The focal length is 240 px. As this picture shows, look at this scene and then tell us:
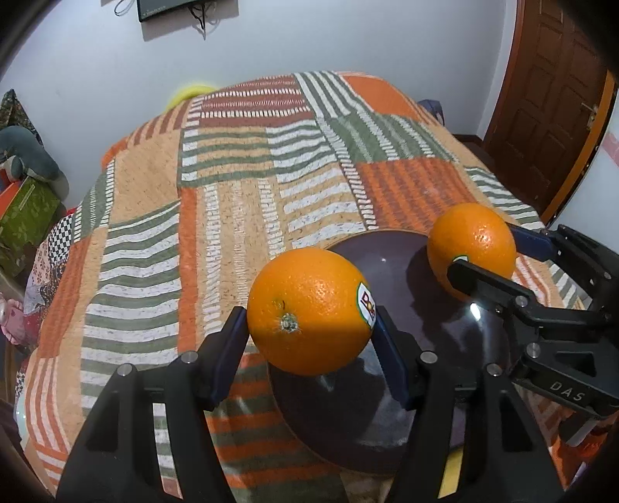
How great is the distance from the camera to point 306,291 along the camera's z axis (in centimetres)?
9.3

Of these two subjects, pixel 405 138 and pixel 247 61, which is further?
pixel 247 61

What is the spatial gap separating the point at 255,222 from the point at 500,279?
0.225m

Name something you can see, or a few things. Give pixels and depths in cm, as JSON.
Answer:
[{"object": "patchwork bed", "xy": [232, 194], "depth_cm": 25.9}, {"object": "dark plate", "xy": [387, 406], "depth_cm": 13.6}, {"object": "stickered orange", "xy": [309, 312], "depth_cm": 9.0}]

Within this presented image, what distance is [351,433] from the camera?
0.124m

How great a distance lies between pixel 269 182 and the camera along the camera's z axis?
27.5cm

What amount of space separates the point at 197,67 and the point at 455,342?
1.202 meters

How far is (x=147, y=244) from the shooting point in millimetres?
227

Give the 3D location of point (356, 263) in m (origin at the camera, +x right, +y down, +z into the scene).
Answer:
(0.035, 0.011, 0.184)

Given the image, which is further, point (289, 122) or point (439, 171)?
point (289, 122)

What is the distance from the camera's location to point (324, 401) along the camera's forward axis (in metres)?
0.139

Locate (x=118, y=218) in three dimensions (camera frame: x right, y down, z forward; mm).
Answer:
(-256, -42, 238)

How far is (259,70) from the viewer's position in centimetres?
84.1

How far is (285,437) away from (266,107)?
1.395 feet

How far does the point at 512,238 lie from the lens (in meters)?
0.110

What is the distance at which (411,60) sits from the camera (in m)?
0.948

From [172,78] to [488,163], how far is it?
7.187 feet

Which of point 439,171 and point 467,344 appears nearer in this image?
point 467,344
